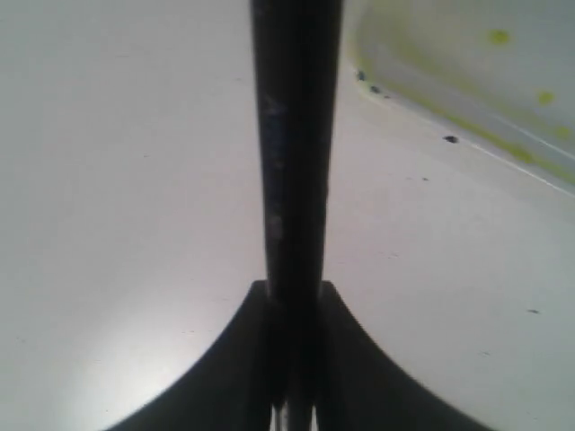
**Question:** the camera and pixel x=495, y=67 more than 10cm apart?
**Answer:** yep

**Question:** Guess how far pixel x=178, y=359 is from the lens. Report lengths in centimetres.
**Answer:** Roughly 32.4cm.

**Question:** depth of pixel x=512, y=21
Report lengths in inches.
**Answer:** It's about 6.7in away.

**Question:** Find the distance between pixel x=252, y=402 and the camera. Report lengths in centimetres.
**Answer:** That's 6.7cm.

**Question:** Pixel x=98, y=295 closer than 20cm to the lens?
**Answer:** nope

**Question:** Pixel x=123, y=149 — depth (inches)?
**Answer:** Around 9.4in.

